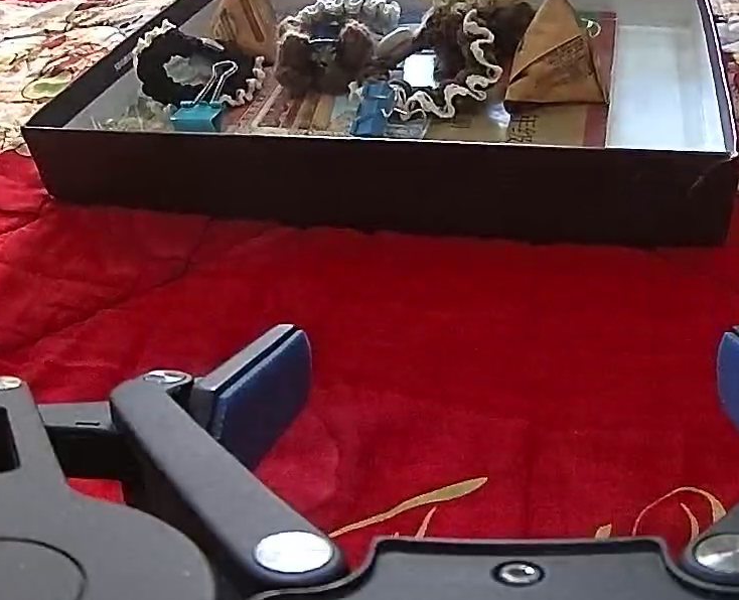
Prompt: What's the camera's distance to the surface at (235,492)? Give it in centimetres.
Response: 7.3 cm

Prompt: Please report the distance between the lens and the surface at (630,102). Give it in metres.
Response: 0.338 m

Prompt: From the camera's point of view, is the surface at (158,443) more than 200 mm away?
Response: no

